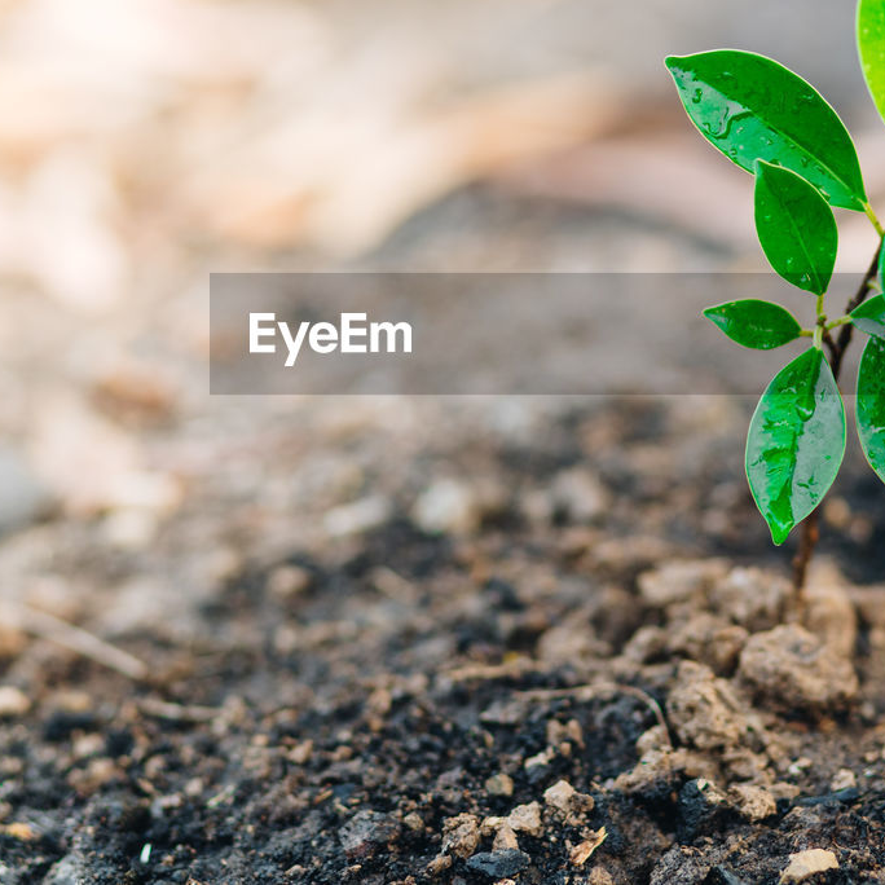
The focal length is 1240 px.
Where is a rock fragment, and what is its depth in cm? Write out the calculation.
Pixel: (798, 672)
Edge pixels: (742, 652), (858, 695)
Apparent span = sqrt((858 - 742)**2 + (695 - 652)**2) = 124 px
Physical span ~ 2.5 cm
Distance = focal length * physical span / apparent span = 1240 * 2.5 / 124 = 25.0 cm
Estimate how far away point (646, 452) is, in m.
0.36
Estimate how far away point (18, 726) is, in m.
0.29
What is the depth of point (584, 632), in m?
0.29
